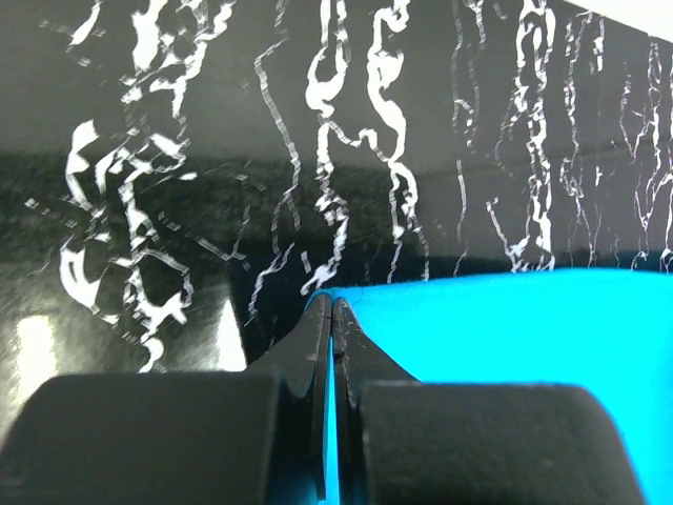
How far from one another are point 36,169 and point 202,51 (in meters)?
0.090

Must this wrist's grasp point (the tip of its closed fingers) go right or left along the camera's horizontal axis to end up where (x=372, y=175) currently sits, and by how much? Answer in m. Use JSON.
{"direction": "right", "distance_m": 0.022}

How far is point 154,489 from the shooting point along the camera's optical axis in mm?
28

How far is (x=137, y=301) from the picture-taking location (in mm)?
187

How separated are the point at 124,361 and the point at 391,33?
0.229 metres

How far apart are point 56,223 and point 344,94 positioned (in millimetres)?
156

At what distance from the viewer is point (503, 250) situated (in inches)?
11.70

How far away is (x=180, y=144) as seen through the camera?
0.192 metres

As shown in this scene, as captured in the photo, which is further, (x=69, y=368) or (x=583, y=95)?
(x=583, y=95)

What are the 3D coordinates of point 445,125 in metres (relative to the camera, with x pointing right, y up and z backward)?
(0.070, 0.085, -0.265)

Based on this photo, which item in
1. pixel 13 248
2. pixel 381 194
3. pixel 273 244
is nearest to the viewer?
pixel 13 248

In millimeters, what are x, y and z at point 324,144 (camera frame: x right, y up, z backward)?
(-8, 62, -226)

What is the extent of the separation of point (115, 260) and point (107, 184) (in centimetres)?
3.3

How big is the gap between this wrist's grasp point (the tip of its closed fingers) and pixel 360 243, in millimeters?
96

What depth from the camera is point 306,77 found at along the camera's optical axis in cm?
21.9

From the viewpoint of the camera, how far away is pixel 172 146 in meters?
0.190

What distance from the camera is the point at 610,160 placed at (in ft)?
1.159

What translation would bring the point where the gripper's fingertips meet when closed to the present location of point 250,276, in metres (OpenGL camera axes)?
(-0.043, 0.009, -0.062)

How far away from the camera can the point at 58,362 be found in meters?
0.174

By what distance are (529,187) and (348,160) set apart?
0.156 m

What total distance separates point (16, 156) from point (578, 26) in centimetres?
38.5

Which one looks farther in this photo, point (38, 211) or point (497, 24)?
point (497, 24)

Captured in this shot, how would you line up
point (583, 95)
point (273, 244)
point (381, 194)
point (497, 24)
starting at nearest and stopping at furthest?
1. point (273, 244)
2. point (381, 194)
3. point (497, 24)
4. point (583, 95)

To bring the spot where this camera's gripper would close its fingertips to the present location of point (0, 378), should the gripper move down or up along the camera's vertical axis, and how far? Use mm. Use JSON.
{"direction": "down", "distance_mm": 30}

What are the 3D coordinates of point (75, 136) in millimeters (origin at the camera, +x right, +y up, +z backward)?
(-112, 51, -172)

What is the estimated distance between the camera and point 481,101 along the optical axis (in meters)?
0.278

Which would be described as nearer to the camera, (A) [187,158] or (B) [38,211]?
(B) [38,211]
